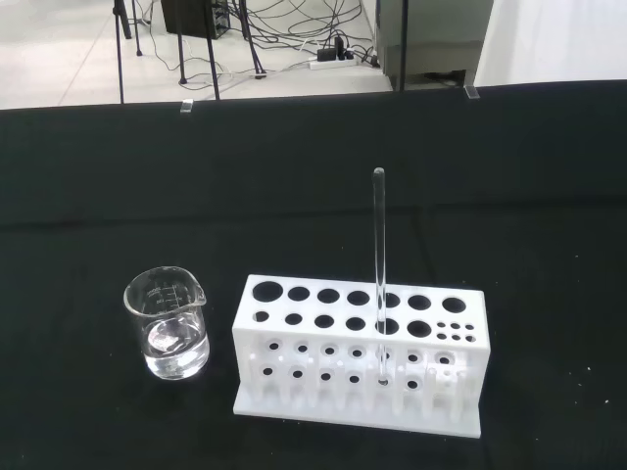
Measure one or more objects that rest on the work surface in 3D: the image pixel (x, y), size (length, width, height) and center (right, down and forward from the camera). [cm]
- white test tube rack: [311, 350]; [22.4, 9.7, 8.9]; [4.3, 11.3, 56.8] cm
- glass beaker: [165, 304]; [6.8, 6.7, 9.7]; [-14.2, 9.0, 59.8] cm

